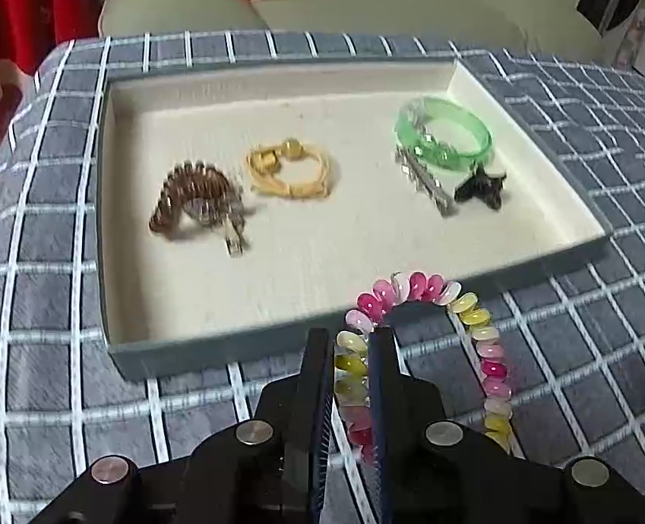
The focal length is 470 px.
is pixel (158, 334) behind pixel (344, 225) depth-wise
Yes or no? No
How far is the cream-lined tray @ (347, 264) from me, looking through this camera? I'd say 252 millimetres.
For this image, determine the depth of pixel (417, 390). 96 millimetres from the camera.
Is it more than 500 millimetres from the camera to pixel (554, 396)? Yes or no? No
Which is farther away in this picture, pixel (331, 258) or pixel (283, 344)? Pixel (331, 258) is further.
How far away does pixel (67, 287) sit from the point where this was shot? 223 millimetres.
How distant is pixel (158, 334) from the cream-lined tray @ (347, 264)? Estimated: 105 millimetres.
